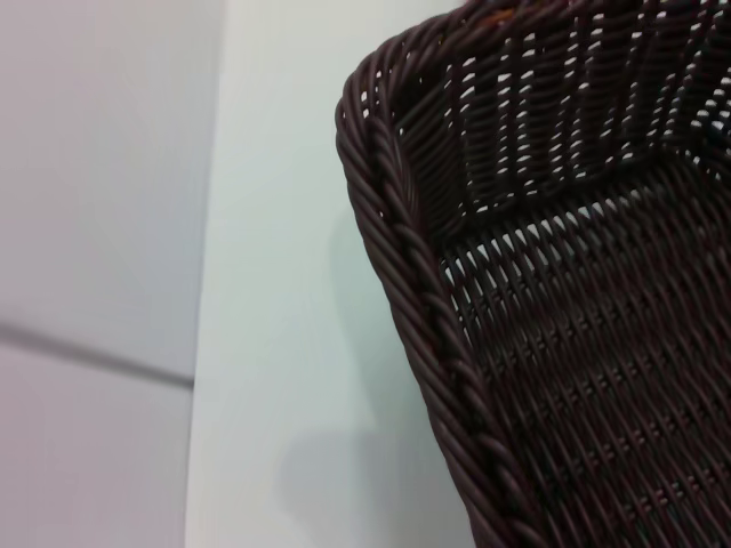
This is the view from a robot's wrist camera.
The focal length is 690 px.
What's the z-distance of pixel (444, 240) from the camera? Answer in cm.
37.1
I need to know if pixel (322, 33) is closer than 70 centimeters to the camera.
Yep.
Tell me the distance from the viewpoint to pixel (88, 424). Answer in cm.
28.6
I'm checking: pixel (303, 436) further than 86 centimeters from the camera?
Nope.
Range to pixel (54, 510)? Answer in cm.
26.3
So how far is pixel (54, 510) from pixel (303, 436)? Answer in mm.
125
